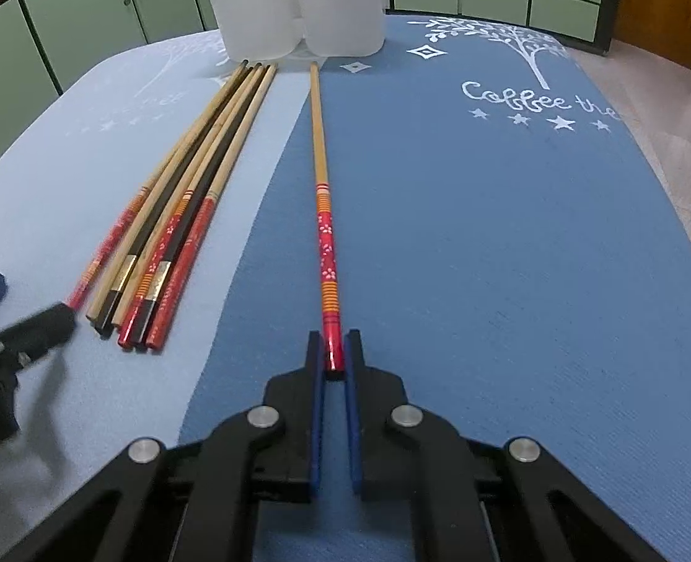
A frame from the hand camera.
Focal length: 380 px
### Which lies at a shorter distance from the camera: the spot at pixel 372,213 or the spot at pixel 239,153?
spot at pixel 372,213

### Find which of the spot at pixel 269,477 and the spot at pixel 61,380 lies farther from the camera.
spot at pixel 61,380

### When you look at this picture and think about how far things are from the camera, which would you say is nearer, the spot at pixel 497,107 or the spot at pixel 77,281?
spot at pixel 77,281

